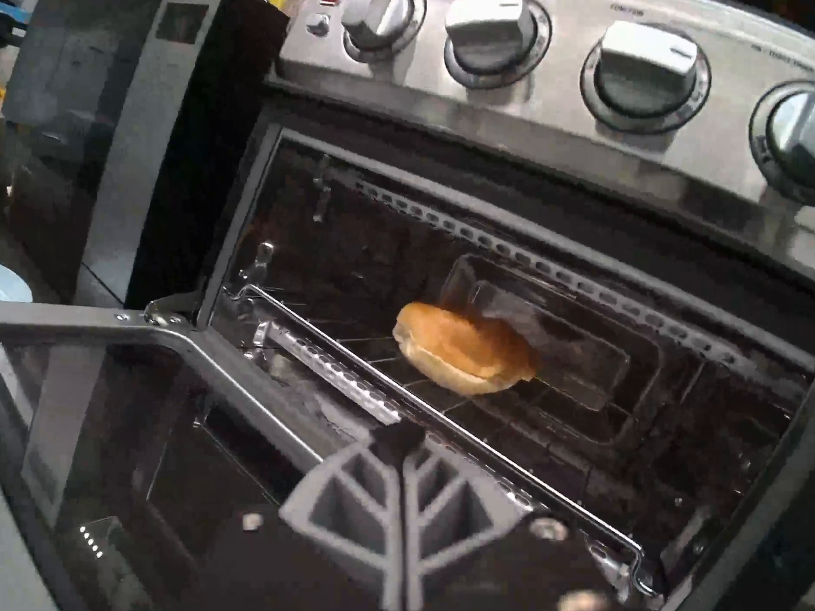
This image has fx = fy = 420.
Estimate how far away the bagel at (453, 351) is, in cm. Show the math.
Real span ≈ 9.5 cm
Endpoints: (393, 338), (536, 370)
Apparent span = √((536 - 393)² + (370 - 338)²) = 147 px
Distance from the camera = focal length × real span / apparent span = 420 × 9.5 / 147 = 27.1 cm
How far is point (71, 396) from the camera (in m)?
0.186
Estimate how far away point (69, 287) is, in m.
0.359
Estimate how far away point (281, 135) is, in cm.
27.5
